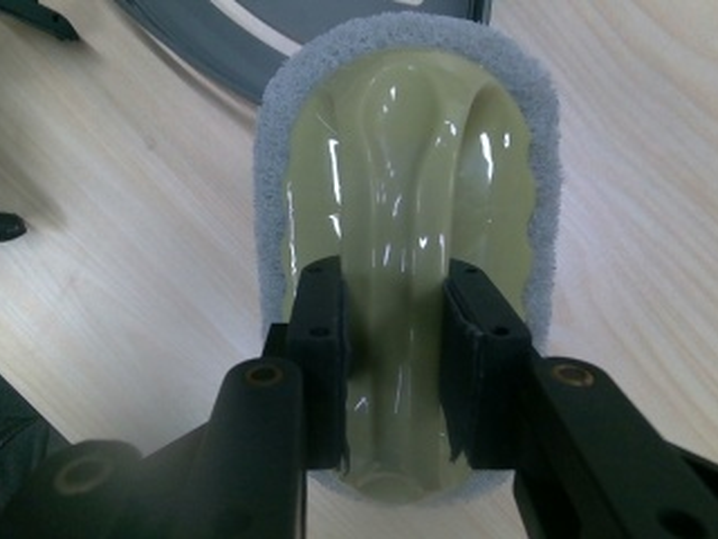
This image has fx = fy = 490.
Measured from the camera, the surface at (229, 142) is 23.5 cm away.
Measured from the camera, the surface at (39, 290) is 25.2 cm away.
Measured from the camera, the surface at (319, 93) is 10.7 cm away.
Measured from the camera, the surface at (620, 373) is 24.7 cm away.
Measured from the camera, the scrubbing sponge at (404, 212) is 9.5 cm away.
